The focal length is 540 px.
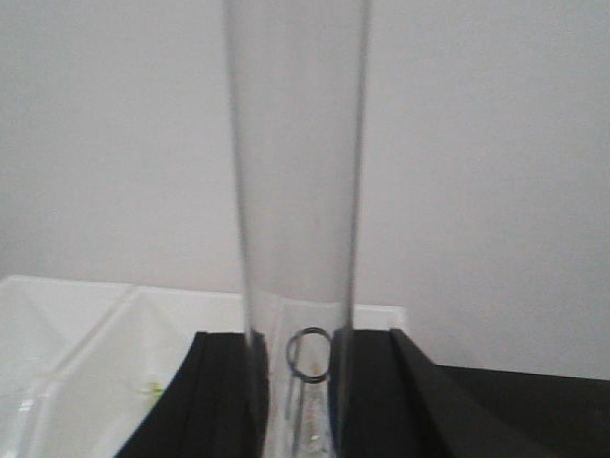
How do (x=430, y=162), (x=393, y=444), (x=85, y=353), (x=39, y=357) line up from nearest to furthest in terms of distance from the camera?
(x=393, y=444), (x=85, y=353), (x=430, y=162), (x=39, y=357)

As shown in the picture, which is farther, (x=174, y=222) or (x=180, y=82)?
(x=174, y=222)

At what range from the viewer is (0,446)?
1.687 feet

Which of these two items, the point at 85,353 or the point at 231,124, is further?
the point at 231,124

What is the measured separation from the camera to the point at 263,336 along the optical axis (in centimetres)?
9.8

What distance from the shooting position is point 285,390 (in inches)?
3.83

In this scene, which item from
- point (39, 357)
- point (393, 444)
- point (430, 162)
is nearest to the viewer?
point (393, 444)

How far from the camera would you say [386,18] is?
1.780 feet

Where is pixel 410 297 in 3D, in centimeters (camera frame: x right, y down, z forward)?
(12.6, 8.2, 64.6)

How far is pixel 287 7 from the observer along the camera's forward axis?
0.085 m

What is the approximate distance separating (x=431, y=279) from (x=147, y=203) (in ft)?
1.139

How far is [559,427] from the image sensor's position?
1.971ft

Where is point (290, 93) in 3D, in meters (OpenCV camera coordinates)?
(-0.002, -0.023, 0.091)

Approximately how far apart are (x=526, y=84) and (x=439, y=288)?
241 mm

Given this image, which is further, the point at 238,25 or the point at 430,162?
the point at 430,162

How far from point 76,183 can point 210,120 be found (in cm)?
18.6

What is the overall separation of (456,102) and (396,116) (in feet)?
0.203

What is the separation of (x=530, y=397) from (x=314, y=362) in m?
0.634

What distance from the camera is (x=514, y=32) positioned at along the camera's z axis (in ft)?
1.751

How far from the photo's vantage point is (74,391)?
493mm

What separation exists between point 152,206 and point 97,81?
5.96 inches

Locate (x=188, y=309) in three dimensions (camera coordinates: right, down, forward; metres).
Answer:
(-0.132, 0.092, 0.611)

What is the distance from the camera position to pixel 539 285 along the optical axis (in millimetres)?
622
